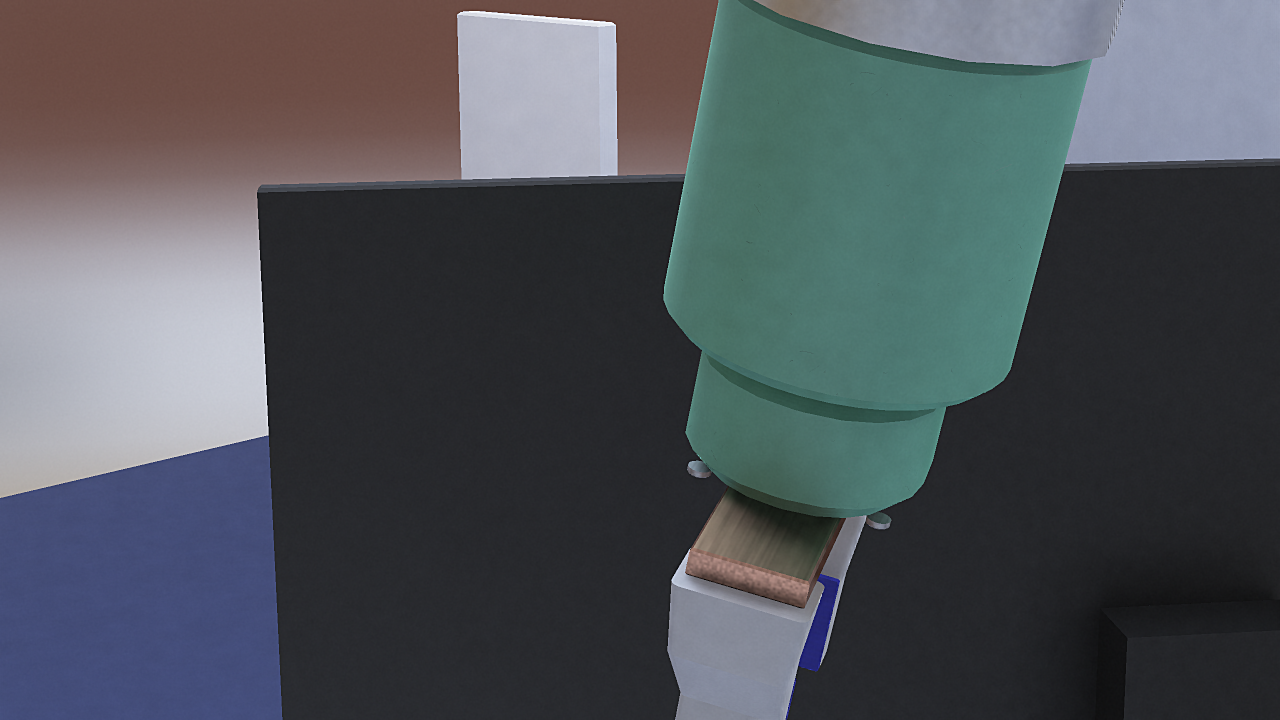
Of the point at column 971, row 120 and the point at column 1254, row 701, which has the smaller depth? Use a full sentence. In the depth comparison of the point at column 971, row 120 and the point at column 1254, row 701, the closer one is the point at column 971, row 120.
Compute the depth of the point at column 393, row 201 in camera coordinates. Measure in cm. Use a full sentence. Seen from the camera, the point at column 393, row 201 lies at a depth of 61.3 cm.
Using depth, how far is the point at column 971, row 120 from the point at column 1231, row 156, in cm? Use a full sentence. Taking depth into account, the point at column 971, row 120 and the point at column 1231, row 156 are 416.3 cm apart.
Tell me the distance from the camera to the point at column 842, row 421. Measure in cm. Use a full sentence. Looking through the camera, the point at column 842, row 421 is about 43.1 cm away.
